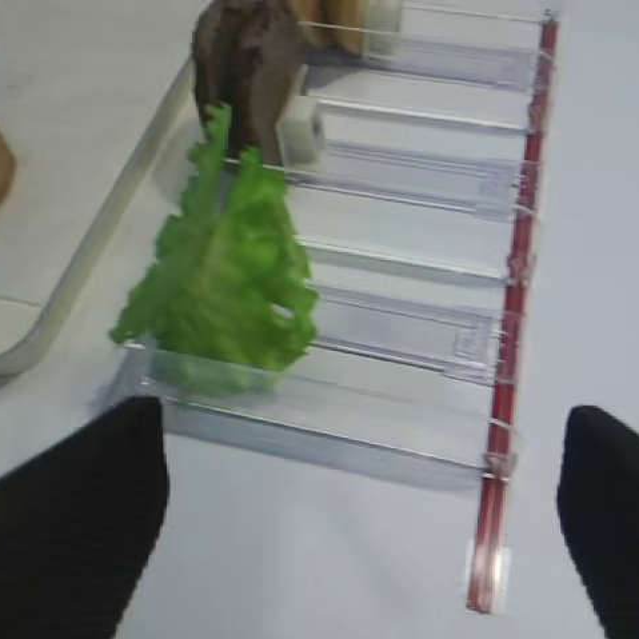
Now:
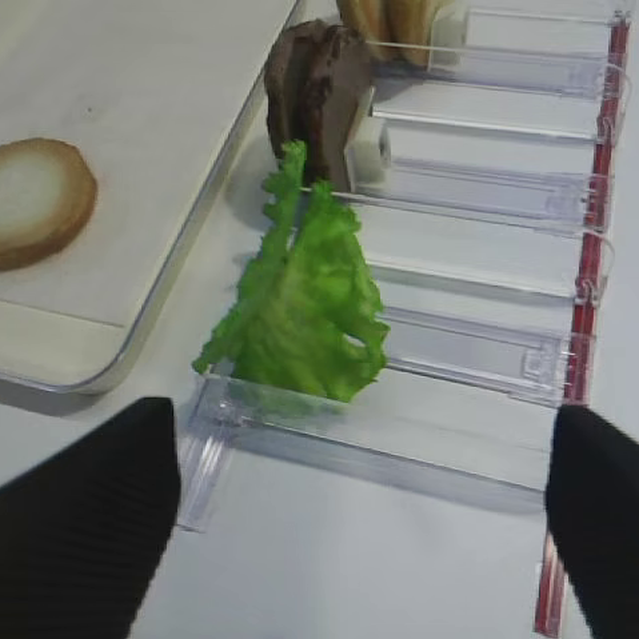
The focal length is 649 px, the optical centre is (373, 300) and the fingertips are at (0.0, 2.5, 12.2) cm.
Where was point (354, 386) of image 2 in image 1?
[283, 361]
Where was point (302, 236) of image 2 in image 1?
[228, 205]
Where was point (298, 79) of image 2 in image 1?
[226, 49]
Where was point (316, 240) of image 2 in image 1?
[242, 205]
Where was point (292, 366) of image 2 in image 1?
[219, 340]
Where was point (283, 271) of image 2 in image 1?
[208, 242]
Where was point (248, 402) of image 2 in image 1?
[173, 381]
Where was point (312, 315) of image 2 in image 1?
[238, 284]
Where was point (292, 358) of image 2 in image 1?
[218, 332]
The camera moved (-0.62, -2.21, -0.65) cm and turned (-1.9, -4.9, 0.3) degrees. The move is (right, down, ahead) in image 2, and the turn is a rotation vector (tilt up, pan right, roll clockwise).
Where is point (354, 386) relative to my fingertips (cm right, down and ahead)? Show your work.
In image 1: (283, 361)
Lens distortion: small
Corrected for the turn = (283, 361) rotated by (1.9, 4.9, -0.3) degrees = (339, 339)
Parallax in y = 339 - 386 = -47 px
Pixels from centre = 339 - 300 = 39 px
Depth = (focal length * move down - pixels from centre * move ahead) / parallax = (649 * (-2.21) - 39 * (-0.65)) / (-47) = (-1434.29 - (-25.35)) / (-47) = -1408.94 / (-47) = 30.0 cm
Right of the camera = (x - centre x) * depth / focal length = (354 - 373) * 30.0 / 649 = -0.9 cm
Down from the camera = (y - centre y) * depth / focal length = (386 - 300) * 30.0 / 649 = 4.0 cm
From the fingertips = (right, down, depth) - fingertips = (-0.9, 4.0, 30.0) - (0.0, 2.5, 12.2) = (-0.9, 1.5, 17.8) cm
Between the fingers? no
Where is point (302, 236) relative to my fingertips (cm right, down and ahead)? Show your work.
In image 1: (228, 205)
Lens distortion: small
Corrected for the turn = (228, 205) rotated by (1.9, 4.9, -0.3) degrees = (284, 185)
Parallax in y = 185 - 236 = -51 px
Pixels from centre = 185 - 300 = -115 px
Depth = (focal length * move down - pixels from centre * move ahead) / parallax = (649 * (-2.21) - (-115) * (-0.65)) / (-51) = (-1434.29 - 74.75) / (-51) = -1509.04 / (-51) = 29.6 cm
Right of the camera = (x - centre x) * depth / focal length = (302 - 373) * 29.6 / 649 = -3.2 cm
Down from the camera = (y - centre y) * depth / focal length = (236 - 300) * 29.6 / 649 = -2.9 cm
From the fingertips = (right, down, depth) - fingertips = (-3.2, -2.9, 29.6) - (0.0, 2.5, 12.2) = (-3.2, -5.4, 17.4) cm
Between the fingers? no
